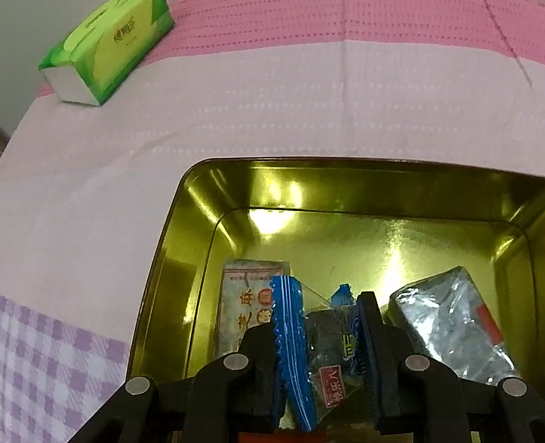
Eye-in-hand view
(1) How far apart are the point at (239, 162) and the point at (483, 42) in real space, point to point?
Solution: About 0.251 meters.
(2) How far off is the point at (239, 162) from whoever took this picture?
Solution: About 0.139 meters.
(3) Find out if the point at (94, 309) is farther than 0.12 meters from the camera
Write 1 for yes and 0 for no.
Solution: 1
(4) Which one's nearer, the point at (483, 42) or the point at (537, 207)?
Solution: The point at (537, 207).
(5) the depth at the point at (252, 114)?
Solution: About 0.221 meters.
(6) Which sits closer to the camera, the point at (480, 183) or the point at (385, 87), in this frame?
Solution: The point at (480, 183).
